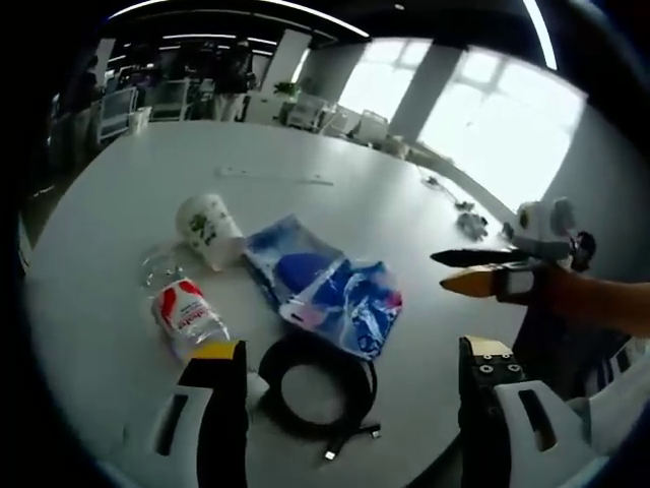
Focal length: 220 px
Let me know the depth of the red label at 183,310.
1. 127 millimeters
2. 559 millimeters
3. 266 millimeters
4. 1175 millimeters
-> 1
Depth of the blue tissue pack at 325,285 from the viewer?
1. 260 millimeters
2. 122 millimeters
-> 1
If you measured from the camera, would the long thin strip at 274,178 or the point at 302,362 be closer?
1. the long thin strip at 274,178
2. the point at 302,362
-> 2
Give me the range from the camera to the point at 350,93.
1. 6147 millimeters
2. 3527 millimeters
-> 2
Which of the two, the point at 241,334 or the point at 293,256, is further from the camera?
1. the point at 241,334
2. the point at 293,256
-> 2
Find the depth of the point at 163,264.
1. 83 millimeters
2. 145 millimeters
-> 2
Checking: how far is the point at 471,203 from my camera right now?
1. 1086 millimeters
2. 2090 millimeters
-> 1
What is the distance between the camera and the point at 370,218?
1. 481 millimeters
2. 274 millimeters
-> 1
